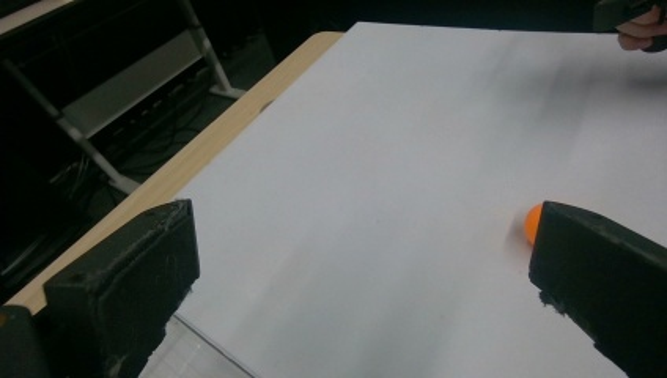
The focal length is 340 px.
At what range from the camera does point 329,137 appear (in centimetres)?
43.7

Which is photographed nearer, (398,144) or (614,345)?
(614,345)

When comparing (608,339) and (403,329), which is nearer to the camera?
(608,339)

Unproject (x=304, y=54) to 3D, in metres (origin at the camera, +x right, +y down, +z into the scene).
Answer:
(-0.055, -0.254, 0.642)

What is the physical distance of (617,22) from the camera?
0.279 metres

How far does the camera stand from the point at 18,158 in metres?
1.093

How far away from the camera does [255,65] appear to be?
2.229 meters

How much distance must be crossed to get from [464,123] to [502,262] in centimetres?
18.5

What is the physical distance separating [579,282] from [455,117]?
14.48 inches

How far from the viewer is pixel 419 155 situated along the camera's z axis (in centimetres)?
38.4

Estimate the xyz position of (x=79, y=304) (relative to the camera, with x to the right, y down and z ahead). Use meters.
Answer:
(-0.038, 0.017, 0.051)

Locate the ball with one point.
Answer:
[532,226]

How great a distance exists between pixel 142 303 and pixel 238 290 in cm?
27.1

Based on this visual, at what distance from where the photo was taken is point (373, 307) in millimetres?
279

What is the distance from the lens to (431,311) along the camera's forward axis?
268mm

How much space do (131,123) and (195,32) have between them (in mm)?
676

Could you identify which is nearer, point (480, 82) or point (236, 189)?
point (236, 189)

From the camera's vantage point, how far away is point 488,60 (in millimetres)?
479
